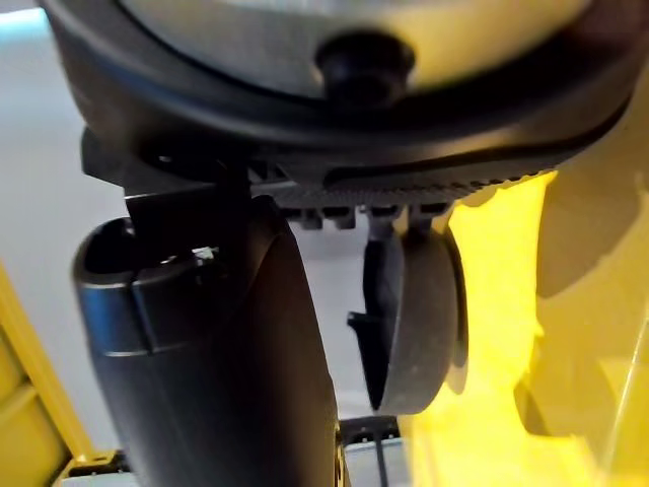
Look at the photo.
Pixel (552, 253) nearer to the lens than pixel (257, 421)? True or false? False
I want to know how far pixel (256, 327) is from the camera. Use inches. 2.6 inches
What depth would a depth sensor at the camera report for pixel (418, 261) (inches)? 6.5 inches
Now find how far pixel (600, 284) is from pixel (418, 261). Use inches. 3.1 inches
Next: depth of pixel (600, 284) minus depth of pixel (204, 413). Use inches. 1.4 inches
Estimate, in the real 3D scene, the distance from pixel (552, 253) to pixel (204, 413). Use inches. 5.0 inches
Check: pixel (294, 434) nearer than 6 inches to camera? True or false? True
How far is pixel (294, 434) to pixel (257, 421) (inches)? 0.5 inches
